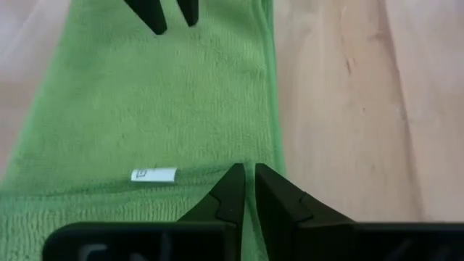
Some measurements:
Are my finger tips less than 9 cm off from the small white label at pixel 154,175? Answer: yes
